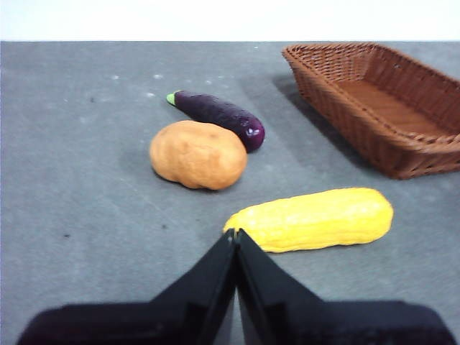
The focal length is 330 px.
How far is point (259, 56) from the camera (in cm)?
66.0
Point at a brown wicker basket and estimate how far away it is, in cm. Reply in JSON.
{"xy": [402, 154], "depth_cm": 31.0}
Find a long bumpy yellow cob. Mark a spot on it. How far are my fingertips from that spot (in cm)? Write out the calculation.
Where the fingertips would meet: at (235, 239), depth ≈ 13.3 cm
Long bumpy yellow cob: at (315, 219), depth ≈ 24.1 cm
Ahead = object depth − fingertip depth = 24.1 − 13.3 = 10.8 cm
Right of the fingertips ≈ 5.9 cm
Down from the fingertips ≈ 0.7 cm
Total distance = √(ahead² + right² + down²) = √(10.8² + 5.9² + 0.7²) = 12.3 cm
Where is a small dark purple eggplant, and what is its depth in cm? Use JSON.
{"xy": [219, 117], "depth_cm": 37.2}
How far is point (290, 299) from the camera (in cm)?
7.9
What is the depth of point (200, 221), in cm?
27.8
